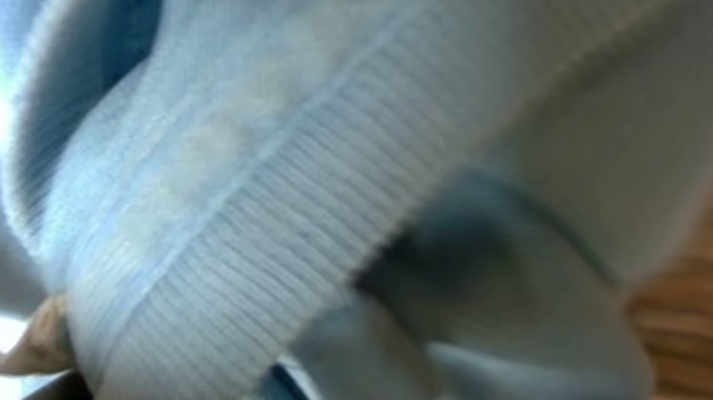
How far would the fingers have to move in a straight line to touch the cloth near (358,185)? 52 millimetres
